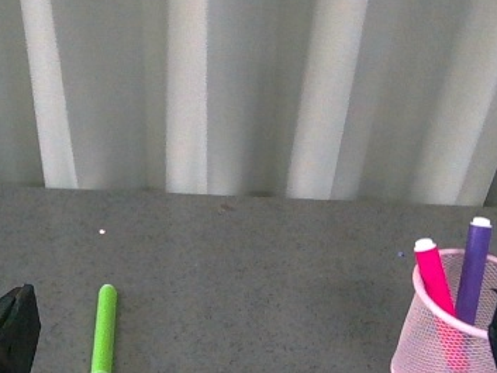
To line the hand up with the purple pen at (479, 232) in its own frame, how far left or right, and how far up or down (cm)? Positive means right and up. +18.5, -15.5
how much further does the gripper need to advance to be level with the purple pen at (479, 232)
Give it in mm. 253
